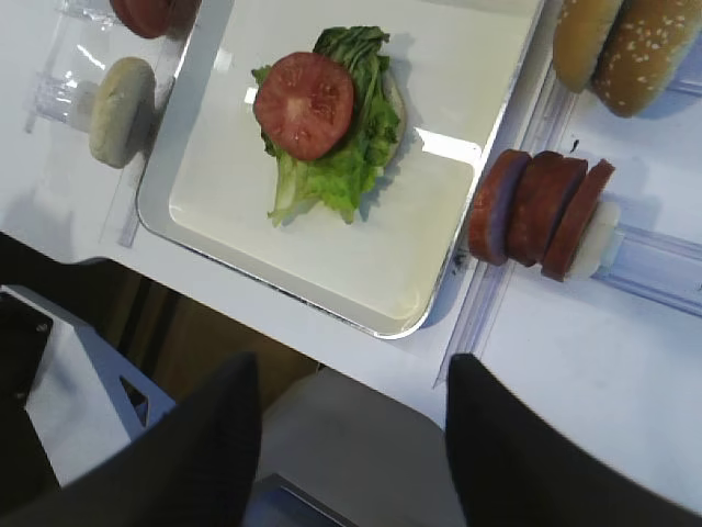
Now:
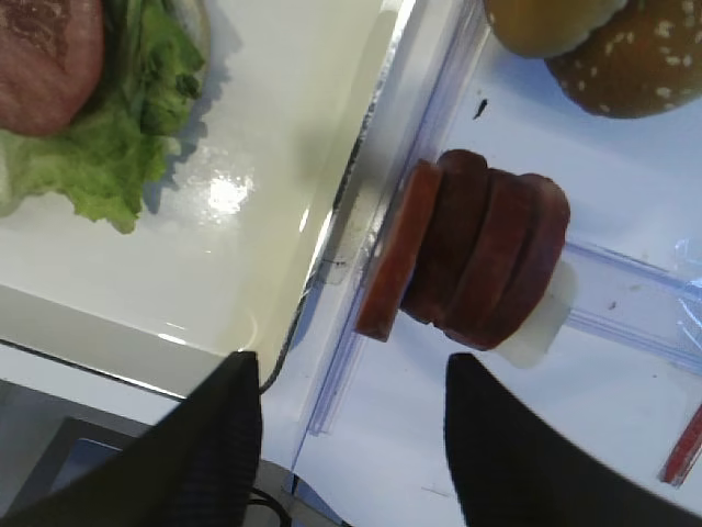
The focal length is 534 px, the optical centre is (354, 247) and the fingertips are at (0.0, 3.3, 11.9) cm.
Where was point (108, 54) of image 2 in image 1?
[353, 117]
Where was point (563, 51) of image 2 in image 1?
[589, 74]
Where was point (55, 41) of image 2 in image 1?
[330, 112]
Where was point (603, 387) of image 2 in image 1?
out of view
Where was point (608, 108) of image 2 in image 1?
[623, 102]
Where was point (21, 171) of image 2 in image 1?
[302, 186]
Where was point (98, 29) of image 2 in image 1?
[350, 105]
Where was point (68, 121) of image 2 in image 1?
[330, 147]
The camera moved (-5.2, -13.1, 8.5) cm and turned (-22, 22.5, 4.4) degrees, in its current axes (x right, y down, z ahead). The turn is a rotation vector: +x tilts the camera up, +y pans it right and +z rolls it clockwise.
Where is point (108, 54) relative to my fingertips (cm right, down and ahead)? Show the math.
In image 1: (353, 117)
Lens distortion: small
Without the rotation = (353, 117) rotated by (22, -22.5, -4.4) degrees = (81, -157)
Disparity in y = -157 - 54 = -211 px
Pixels from centre = -157 - 247 = -404 px
Depth = (focal length · move down - pixels from centre · move ahead) / disparity = (534 · (-13.1) - (-404) · 8.5) / (-211) = (-6995.4 - (-3434)) / (-211) = -3561.4 / (-211) = 16.9 cm
Right of the camera = (x - centre x) · depth / focal length = (108 - 354) · 16.9 / 534 = -7.8 cm
Down from the camera = (y - centre y) · depth / focal length = (54 - 247) · 16.9 / 534 = -6.1 cm
Offset = (right, down, depth) - fingertips = (-7.8, -6.1, 16.9) - (0.0, 3.3, 11.9) = (-7.8, -9.4, 5.0) cm
If I closed now, would that point be between the fingertips? no
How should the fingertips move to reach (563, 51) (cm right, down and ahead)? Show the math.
In image 1: (589, 74)
Lens distortion: small
Without the rotation = (589, 74) rotated by (22, -22.5, -4.4) degrees = (365, -182)
Disparity in y = -182 - 51 = -233 px
Pixels from centre = -182 - 247 = -429 px
Depth = (focal length · move down - pixels from centre · move ahead) / disparity = (534 · (-13.1) - (-429) · 8.5) / (-233) = (-6995.4 - (-3646.5)) / (-233) = -3348.9 / (-233) = 14.4 cm
Right of the camera = (x - centre x) · depth / focal length = (563 - 354) · 14.4 / 534 = 5.6 cm
Down from the camera = (y - centre y) · depth / focal length = (51 - 247) · 14.4 / 534 = -5.3 cm
Offset = (right, down, depth) - fingertips = (5.6, -5.3, 14.4) - (0.0, 3.3, 11.9) = (5.6, -8.6, 2.5) cm
If I closed now, would that point be between the fingertips? no
